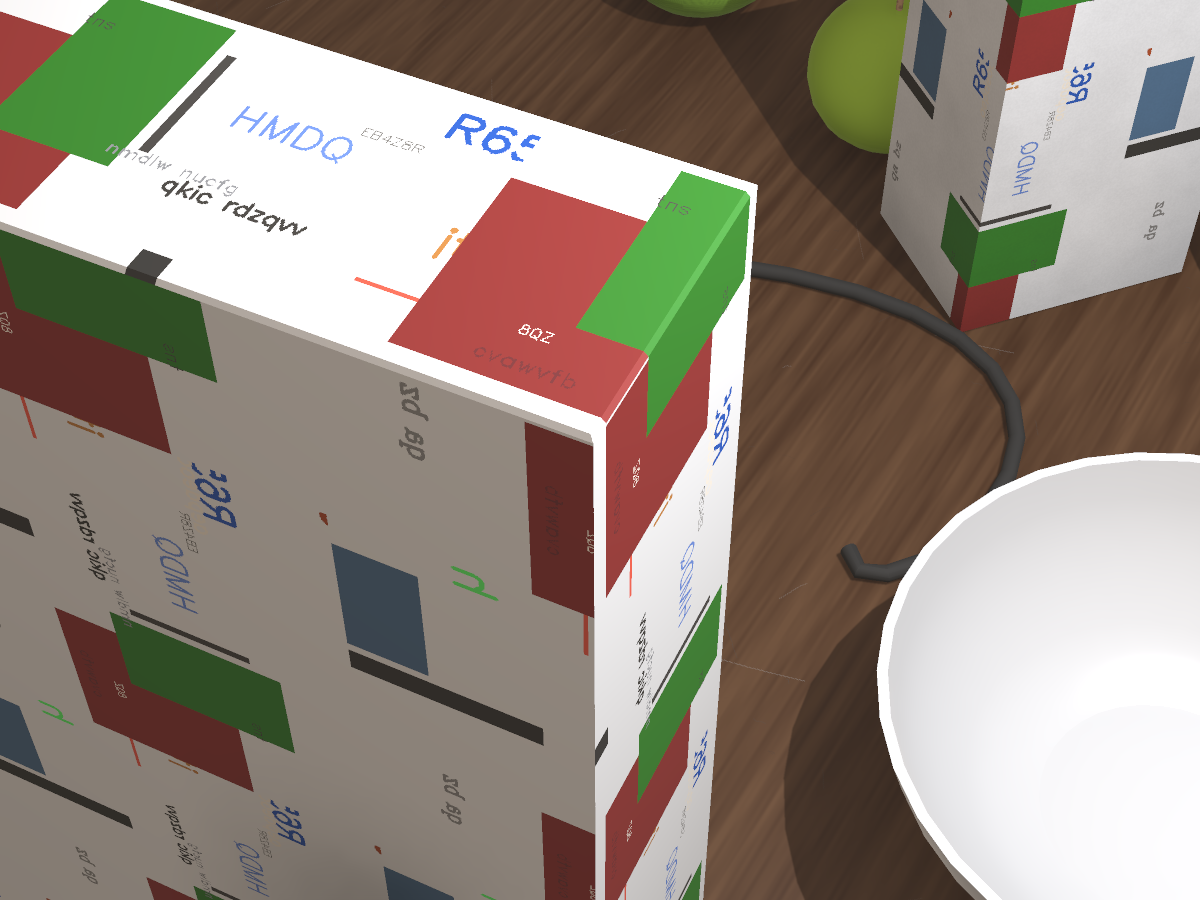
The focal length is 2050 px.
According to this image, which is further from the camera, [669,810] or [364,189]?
[669,810]

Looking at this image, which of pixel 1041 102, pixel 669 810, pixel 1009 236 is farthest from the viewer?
pixel 1009 236

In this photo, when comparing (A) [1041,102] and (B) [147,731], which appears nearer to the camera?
(B) [147,731]

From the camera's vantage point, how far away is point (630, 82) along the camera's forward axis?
2.653 ft

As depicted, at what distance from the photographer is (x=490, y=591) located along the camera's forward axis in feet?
1.052

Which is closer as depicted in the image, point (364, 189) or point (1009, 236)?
point (364, 189)

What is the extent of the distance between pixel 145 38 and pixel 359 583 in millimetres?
97

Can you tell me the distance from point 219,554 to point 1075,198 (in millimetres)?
416

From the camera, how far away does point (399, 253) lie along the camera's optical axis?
0.305 meters

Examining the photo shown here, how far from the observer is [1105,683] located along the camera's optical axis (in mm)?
616

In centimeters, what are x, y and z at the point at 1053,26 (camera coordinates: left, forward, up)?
(-13.8, 62.3, 12.9)

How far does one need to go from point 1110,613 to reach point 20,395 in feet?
1.239

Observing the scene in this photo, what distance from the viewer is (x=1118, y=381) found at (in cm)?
70.4

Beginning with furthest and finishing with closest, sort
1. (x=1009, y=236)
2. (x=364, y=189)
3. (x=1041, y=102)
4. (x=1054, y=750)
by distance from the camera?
(x=1009, y=236)
(x=1041, y=102)
(x=1054, y=750)
(x=364, y=189)

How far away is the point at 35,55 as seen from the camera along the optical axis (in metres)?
0.336

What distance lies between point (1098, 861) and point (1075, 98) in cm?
23.9

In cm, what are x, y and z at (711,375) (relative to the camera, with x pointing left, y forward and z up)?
(-1.8, 32.9, 1.2)

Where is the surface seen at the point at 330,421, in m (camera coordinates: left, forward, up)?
(0.040, 0.307, 0.004)

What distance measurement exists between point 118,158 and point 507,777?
126 millimetres

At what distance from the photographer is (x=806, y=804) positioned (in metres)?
0.595

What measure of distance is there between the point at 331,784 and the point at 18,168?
13.8 centimetres

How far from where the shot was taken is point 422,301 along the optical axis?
0.299m

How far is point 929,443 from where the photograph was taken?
686mm
